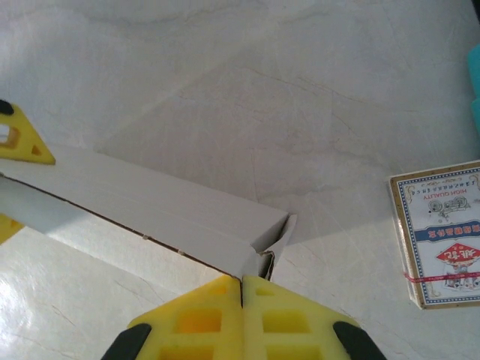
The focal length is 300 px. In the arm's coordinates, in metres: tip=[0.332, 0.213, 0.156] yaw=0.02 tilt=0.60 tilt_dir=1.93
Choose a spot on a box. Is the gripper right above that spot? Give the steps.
Box: pixel (437, 200)
Going straight down, the gripper lands at: (280, 242)
Offset right in the image ≈ 0.104 m
Offset up in the image ≈ 0.030 m
Image right, in the arm's axes = (cos(yaw), sin(yaw)) = (cos(0.02), sin(0.02)) = (1.000, 0.020)
Image up, in the arm's axes = (-sin(yaw), cos(yaw)) = (-0.020, 1.000)
Move = offset right × image right + offset up × image up = 0.104 × (1.000, 0.020) + 0.030 × (-0.020, 1.000) = (0.103, 0.032) m
Target = tip + move = (0.332, 0.213) + (0.103, 0.032) = (0.435, 0.245) m
Length of the move = √(0.103² + 0.032²) = 0.108 m
Lined up (within 0.02 m)? 0.108 ≥ 0.02, so no
